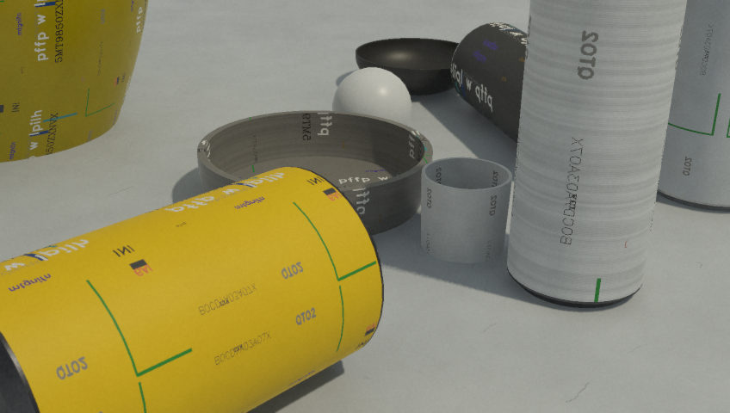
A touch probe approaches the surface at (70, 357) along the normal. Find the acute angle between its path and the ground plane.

42°

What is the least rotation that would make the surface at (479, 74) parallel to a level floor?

74°

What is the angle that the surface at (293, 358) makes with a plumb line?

8°

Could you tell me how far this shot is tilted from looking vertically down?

66°

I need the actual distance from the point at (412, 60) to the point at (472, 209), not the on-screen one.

11 inches

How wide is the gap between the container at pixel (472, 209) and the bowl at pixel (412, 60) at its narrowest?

7 inches

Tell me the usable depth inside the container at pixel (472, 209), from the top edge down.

1 inch

